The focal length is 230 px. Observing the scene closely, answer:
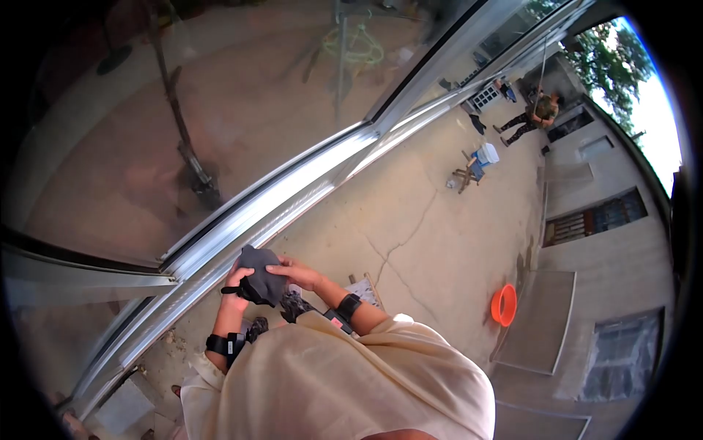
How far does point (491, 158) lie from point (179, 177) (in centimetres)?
308.2

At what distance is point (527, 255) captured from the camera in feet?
9.448

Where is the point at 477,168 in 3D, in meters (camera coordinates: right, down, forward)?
(1.387, -0.565, 2.014)

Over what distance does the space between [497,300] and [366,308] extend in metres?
2.386

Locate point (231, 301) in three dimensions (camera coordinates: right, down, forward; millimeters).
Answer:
(-231, 162, 399)

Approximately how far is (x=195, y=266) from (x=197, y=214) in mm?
734

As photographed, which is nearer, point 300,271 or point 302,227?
point 300,271

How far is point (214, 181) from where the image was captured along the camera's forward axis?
111.2 cm

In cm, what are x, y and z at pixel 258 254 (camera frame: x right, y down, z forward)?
(-18.6, 7.0, 46.3)

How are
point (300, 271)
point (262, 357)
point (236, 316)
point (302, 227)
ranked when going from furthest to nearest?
point (302, 227)
point (300, 271)
point (236, 316)
point (262, 357)

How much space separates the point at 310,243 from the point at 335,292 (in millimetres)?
967

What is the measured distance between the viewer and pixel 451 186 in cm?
217.4

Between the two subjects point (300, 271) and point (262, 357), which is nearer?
point (262, 357)

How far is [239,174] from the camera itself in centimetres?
140.8

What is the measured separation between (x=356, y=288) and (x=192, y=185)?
1.039 m

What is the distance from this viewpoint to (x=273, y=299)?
48.2 cm

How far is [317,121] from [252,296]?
1295 millimetres

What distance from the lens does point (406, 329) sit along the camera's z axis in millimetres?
363

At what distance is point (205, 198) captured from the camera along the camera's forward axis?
109.5cm

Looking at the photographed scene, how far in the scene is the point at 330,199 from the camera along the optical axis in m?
1.528

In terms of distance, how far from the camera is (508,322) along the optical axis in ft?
7.154

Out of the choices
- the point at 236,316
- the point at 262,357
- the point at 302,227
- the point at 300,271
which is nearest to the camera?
the point at 262,357
